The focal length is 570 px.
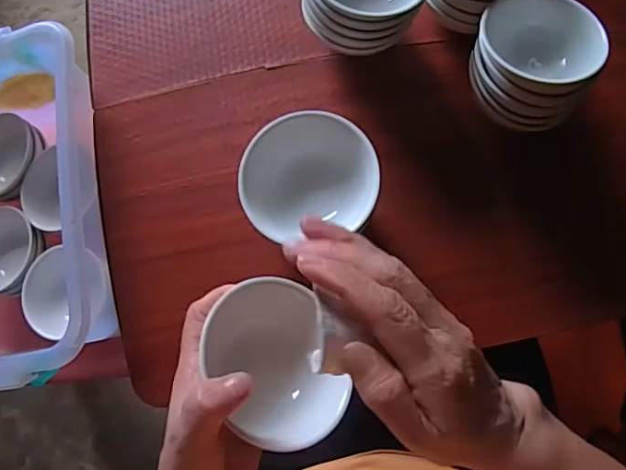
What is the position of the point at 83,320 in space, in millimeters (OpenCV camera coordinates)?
(-185, 65, 427)

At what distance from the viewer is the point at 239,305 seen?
0.345 meters

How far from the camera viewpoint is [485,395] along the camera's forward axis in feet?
0.872

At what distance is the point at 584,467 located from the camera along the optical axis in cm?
29.2

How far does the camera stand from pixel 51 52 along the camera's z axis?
18.51 inches

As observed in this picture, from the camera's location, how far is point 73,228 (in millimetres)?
441

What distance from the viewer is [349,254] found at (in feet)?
0.853

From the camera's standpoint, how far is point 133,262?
0.489 metres

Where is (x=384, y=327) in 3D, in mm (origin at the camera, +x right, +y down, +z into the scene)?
(31, 40, 243)

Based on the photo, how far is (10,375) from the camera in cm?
43.5

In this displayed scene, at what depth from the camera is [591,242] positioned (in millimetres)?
467

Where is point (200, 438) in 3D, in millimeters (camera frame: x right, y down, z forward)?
(-60, 106, 282)
